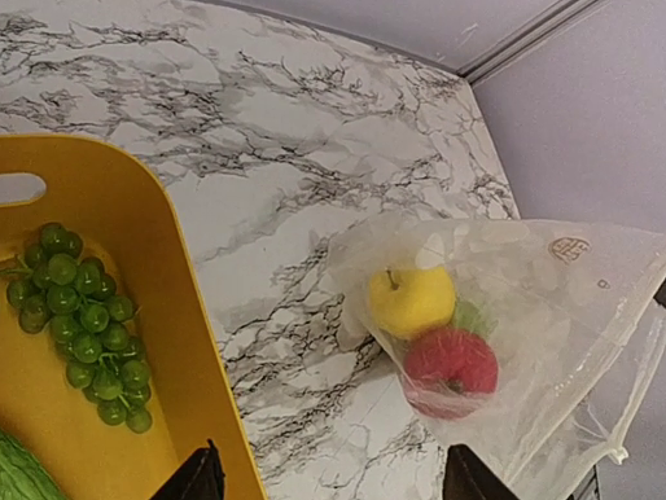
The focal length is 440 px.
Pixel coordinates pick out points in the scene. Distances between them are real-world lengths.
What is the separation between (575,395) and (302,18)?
0.526 m

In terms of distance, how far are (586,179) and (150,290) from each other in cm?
65.1

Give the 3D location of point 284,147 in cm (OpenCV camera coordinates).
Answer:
(-4.8, -10.2, 42.2)

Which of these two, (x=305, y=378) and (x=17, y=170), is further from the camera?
(x=305, y=378)

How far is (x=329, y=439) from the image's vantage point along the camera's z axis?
0.349 m

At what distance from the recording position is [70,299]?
0.225 metres

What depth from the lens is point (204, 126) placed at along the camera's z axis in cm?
37.3

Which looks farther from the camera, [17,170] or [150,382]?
[150,382]

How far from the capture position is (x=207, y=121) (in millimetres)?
378

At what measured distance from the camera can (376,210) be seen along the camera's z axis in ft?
1.548

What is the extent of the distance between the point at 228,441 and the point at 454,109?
0.609 m

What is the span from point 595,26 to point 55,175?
0.763 metres

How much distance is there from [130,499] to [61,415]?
7.2 centimetres

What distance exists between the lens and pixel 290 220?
1.307 feet

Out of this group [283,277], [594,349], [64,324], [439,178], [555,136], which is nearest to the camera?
[594,349]

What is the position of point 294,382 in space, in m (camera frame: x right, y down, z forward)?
(-0.031, 0.109, 0.349)

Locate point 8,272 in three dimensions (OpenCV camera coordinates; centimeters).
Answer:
(-21.1, 1.6, 23.1)

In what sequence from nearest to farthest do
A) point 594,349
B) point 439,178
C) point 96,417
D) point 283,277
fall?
point 594,349, point 96,417, point 283,277, point 439,178

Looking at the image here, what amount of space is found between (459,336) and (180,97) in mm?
316

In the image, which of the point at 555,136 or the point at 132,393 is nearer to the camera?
the point at 132,393

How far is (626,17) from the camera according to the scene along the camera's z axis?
52.3 centimetres

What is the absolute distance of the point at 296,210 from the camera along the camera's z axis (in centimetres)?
40.5

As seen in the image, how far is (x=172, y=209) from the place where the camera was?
0.207 meters
